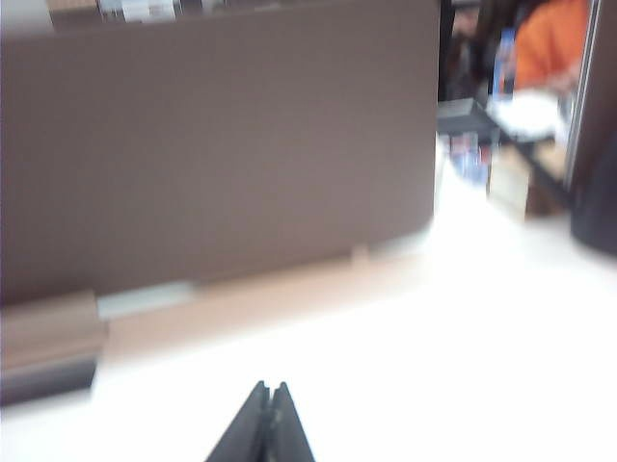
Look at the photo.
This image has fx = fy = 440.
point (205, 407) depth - 16 inches
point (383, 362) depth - 17 inches
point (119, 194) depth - 19 inches
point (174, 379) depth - 18 inches
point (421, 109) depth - 21 inches
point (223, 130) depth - 19 inches
